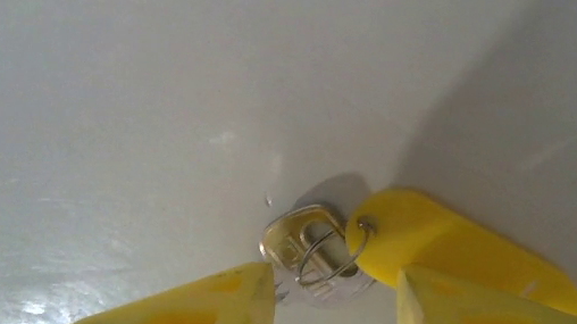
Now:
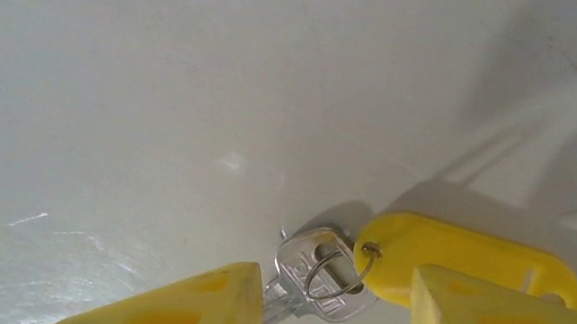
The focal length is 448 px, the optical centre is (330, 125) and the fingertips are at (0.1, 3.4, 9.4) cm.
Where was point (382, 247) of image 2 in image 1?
[377, 223]
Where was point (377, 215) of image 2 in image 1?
[373, 191]
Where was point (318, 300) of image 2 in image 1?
[309, 285]
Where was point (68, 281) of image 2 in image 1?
[42, 251]
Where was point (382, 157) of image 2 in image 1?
[379, 123]
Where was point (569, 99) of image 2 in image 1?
out of view
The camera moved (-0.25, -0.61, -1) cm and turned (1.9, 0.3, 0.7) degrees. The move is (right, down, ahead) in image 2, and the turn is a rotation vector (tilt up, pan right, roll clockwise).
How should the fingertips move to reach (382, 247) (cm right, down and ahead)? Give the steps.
In image 1: (377, 223)
Lens distortion: small
Corrected for the turn = (377, 223) rotated by (-1.9, -0.3, -0.7) degrees = (376, 238)
Shift in y = 238 - 247 = -9 px, too small to triangulate
Estimated depth: about 10.0 cm
Right of the camera = (x - centre x) * depth / focal length = (382 - 330) * 10.0 / 448 = 1.2 cm
Down from the camera = (y - centre y) * depth / focal length = (247 - 125) * 10.0 / 448 = 2.7 cm
Offset = (right, down, depth) - fingertips = (1.2, 2.7, 10.0) - (0.1, 3.4, 9.4) = (1.1, -0.7, 0.6) cm
Is that point where the fingertips would close? maybe
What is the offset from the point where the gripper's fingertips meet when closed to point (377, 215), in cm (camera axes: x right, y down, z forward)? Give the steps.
In image 1: (373, 191)
Lens distortion: small
Corrected for the turn = (373, 191) rotated by (-1.9, -0.3, -0.7) degrees = (372, 206)
Shift in y = 206 - 215 = -9 px, too small to triangulate
Estimated depth: about 10.1 cm
Right of the camera = (x - centre x) * depth / focal length = (377 - 330) * 10.1 / 448 = 1.1 cm
Down from the camera = (y - centre y) * depth / focal length = (215 - 125) * 10.1 / 448 = 2.0 cm
Offset = (right, down, depth) - fingertips = (1.1, 2.0, 10.1) - (0.1, 3.4, 9.4) = (1.0, -1.4, 0.7) cm
Is that point where the fingertips would close? maybe
